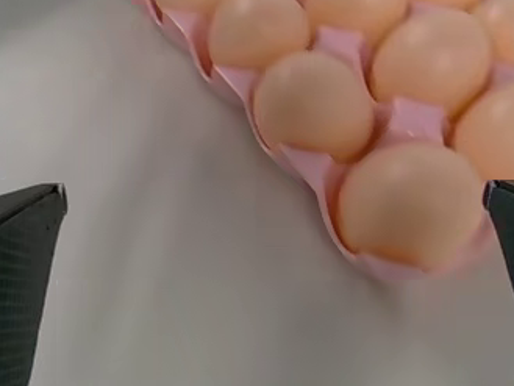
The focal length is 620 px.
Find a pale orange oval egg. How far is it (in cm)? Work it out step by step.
Position in the image: (410, 197)
Edges: (396, 261), (426, 144)
Apparent size = sqrt((426 - 396)^2 + (261 - 144)^2) = 121 px
Real size ≈ 3.5 cm
Distance from the camera = focal length * real size / apparent size = 620 * 3.5 / 121 = 17.9 cm
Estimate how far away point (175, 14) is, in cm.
24.9
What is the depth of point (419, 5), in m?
0.26
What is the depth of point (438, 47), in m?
0.21
